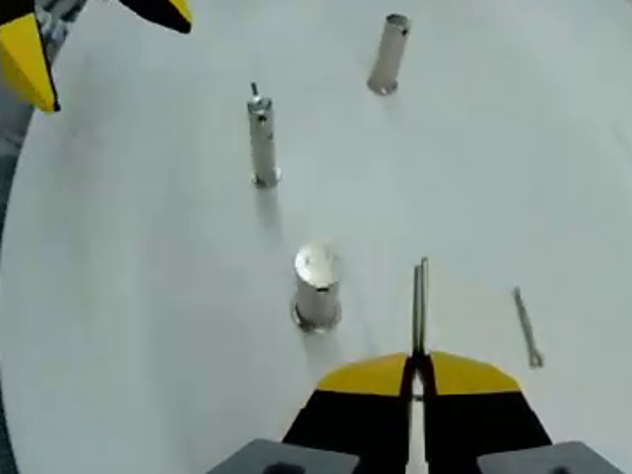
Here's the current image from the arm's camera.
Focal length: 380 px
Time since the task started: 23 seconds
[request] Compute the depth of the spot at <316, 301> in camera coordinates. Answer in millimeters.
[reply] 159 mm
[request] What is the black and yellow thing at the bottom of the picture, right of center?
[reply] It is a gripper with two fingers.
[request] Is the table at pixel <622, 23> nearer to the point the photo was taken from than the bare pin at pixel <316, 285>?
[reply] no
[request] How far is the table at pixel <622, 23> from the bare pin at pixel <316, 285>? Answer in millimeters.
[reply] 778 mm
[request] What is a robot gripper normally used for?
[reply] Grasping and holding objects.
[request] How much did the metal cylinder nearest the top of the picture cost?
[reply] Can't tell from the photo.
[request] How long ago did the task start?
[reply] 23 seconds ago.
